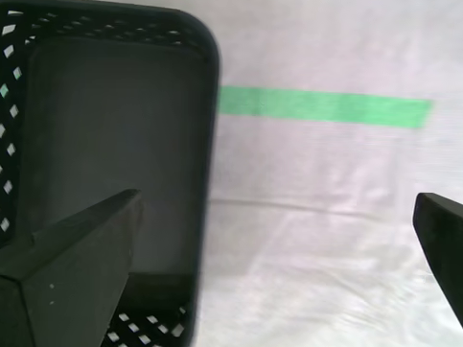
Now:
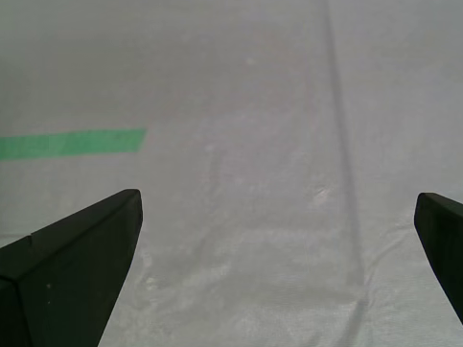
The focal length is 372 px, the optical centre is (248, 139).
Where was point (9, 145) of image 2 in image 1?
[271, 98]
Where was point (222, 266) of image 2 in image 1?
out of view
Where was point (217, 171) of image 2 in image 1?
out of view
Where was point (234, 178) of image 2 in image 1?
out of view
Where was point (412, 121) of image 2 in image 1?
out of view
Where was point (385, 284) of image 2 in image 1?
out of view
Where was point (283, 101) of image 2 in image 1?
out of view
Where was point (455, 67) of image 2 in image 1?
out of view
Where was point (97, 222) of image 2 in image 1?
on the gripper
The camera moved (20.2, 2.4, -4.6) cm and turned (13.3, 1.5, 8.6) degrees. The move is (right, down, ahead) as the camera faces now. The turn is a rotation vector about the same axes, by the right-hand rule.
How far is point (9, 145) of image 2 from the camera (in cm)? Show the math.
Same point in image 1: (271, 98)
Lens distortion: small
Without the rotation = (271, 98) rotated by (-13.3, -1.5, -8.6) degrees = (261, 182)
Parallax in x = 261 - 9 = 252 px
Pixels from centre = 261 - 248 = 13 px
Depth = (focal length * move right - pixels from centre * move ahead) / parallax = (372 * 20.2 - 13 * (-4.6)) / 252 = (7514.4 - (-59.8)) / 252 = 7574.2 / 252 = 30.1 cm
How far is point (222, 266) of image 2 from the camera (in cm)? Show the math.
Same point in image 1: out of view, so can't triangulate
Depth: about 28.2 cm
